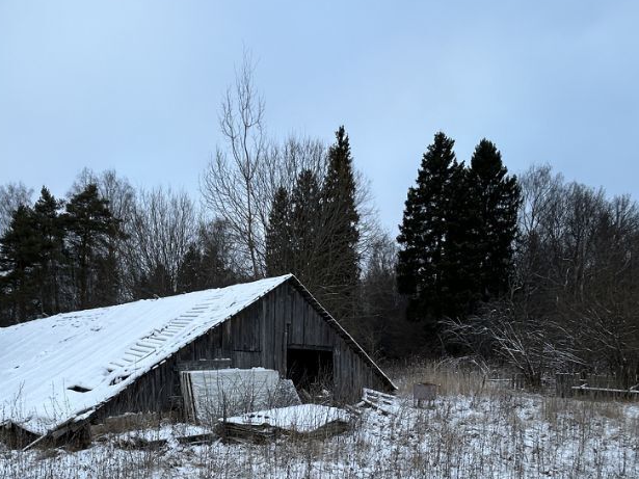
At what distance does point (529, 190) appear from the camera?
140ft

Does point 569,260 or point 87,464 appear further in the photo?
point 569,260

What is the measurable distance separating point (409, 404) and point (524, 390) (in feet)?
17.0

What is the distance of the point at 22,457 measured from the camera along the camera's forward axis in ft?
25.8

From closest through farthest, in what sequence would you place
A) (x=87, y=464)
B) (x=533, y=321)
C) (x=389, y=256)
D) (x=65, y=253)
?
(x=87, y=464), (x=533, y=321), (x=65, y=253), (x=389, y=256)

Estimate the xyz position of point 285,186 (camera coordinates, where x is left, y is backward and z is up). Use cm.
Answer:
(171, -2537, 240)

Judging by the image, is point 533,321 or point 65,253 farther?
point 65,253

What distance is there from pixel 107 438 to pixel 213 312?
4838mm

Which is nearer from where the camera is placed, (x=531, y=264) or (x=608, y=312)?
(x=608, y=312)

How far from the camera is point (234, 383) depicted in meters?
11.6

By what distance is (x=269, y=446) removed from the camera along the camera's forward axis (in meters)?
8.88

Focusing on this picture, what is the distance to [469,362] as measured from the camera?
26219 mm

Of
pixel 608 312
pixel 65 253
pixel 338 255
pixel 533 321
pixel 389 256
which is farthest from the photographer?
pixel 389 256

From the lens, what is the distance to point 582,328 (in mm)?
16783

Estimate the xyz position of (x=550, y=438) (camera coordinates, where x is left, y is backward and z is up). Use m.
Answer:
(-3.75, -9.55, -3.32)

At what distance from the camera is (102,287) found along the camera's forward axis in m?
34.5

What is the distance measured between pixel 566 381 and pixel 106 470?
1334 cm

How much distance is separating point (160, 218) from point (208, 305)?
21584 mm

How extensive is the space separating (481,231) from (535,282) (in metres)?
5.13

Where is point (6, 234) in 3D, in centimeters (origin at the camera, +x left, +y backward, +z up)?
(2109, -3489, 33)

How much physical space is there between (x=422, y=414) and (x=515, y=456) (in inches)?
147

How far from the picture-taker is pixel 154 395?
1080 cm

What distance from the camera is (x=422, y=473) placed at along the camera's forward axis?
7261 millimetres
